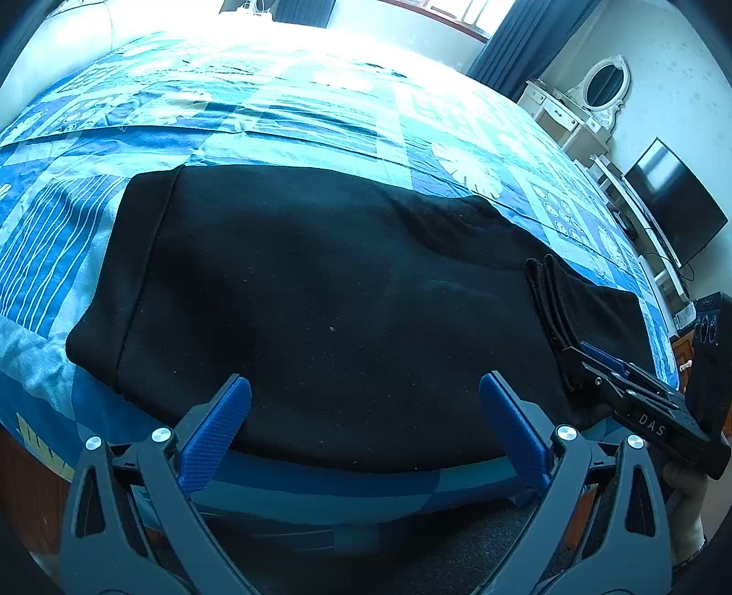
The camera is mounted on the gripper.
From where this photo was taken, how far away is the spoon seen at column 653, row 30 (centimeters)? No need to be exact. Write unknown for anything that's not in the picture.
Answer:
unknown
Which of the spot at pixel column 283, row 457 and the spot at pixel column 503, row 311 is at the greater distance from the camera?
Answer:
the spot at pixel column 503, row 311
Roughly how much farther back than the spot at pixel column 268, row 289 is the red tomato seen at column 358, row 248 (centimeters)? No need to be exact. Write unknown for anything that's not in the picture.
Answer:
unknown
